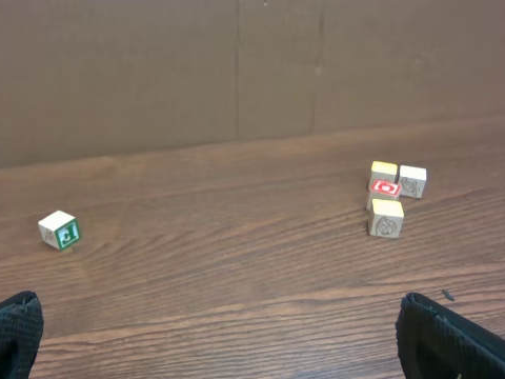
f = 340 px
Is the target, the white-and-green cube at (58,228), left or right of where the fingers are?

Left.

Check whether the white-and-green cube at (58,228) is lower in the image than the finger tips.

No.

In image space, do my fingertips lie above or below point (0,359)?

Above.

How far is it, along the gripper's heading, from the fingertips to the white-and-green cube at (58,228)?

24 cm.

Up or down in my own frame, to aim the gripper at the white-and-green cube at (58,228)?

Down.

